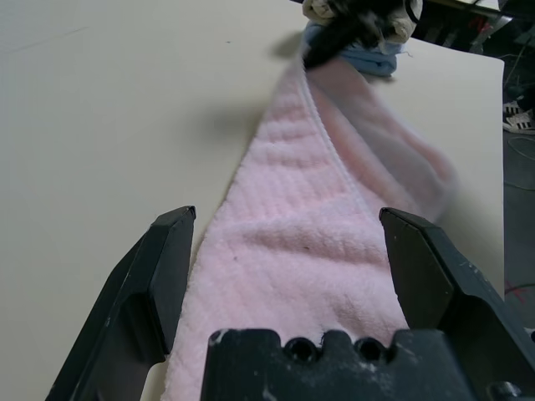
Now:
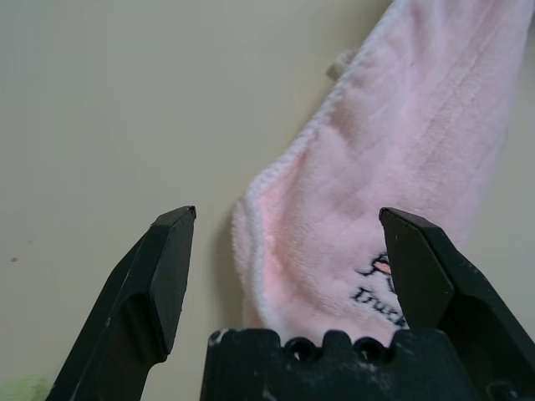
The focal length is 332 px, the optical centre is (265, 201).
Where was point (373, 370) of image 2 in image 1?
on the gripper
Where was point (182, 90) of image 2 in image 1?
out of view
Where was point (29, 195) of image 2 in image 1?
out of view
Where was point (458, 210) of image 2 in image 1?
[244, 304]
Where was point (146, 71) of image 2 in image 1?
out of view
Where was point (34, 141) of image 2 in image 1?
out of view
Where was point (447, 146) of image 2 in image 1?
[236, 247]
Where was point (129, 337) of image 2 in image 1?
on the gripper
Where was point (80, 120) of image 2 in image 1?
out of view
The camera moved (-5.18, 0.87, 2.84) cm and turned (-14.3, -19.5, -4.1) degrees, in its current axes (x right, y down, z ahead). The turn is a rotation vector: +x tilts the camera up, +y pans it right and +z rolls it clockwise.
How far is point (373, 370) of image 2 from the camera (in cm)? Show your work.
In image 1: it moves with the camera, so can't triangulate
Depth by eye ≈ 5.6 cm
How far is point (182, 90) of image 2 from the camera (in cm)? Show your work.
In image 1: out of view, so can't triangulate
Depth by eye ≈ 27.3 cm
